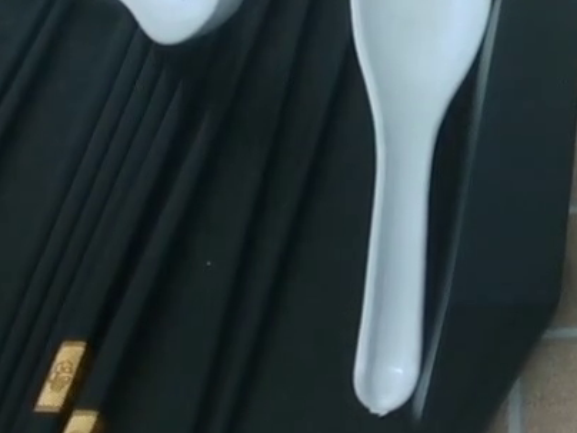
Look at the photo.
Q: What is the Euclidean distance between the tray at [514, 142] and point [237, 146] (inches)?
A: 4.1 inches.
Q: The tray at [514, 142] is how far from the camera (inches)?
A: 13.1 inches.
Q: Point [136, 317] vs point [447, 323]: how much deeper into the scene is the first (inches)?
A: 2.4 inches.
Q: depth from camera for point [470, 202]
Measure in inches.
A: 12.6 inches.
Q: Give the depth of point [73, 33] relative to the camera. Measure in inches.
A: 18.2 inches.
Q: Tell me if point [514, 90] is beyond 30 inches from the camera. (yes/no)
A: No.
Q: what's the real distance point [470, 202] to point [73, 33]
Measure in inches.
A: 7.6 inches.
